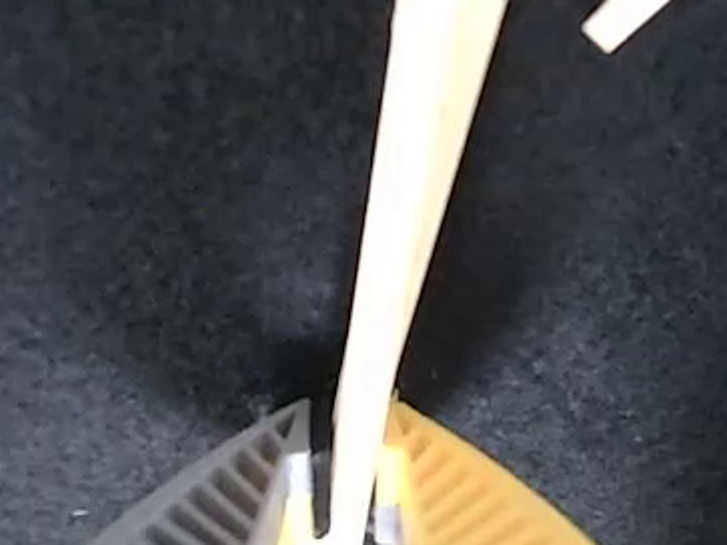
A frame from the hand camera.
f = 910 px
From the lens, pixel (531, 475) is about 5 inches away.
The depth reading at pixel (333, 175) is 4 inches.
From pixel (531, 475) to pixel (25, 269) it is 3 inches.
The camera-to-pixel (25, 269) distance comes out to 4 inches.
